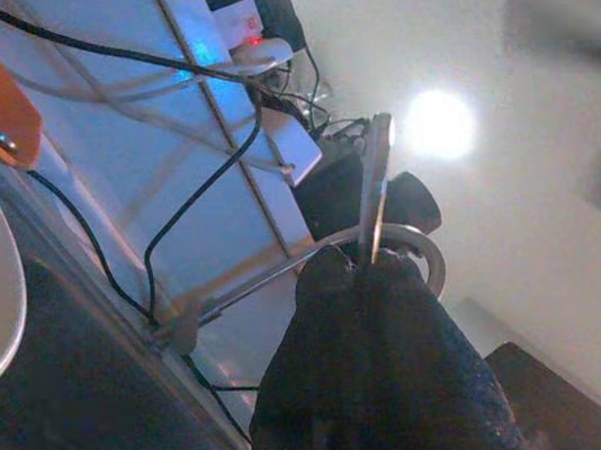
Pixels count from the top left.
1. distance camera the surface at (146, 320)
52.5 cm
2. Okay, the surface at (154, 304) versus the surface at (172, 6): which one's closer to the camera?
the surface at (172, 6)
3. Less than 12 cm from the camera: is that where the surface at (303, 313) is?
yep
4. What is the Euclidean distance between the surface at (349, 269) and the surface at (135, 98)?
41.1 cm
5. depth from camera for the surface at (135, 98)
44.3 cm
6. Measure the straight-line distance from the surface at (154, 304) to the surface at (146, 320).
1.9 cm
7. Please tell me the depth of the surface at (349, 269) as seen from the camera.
8.8 cm
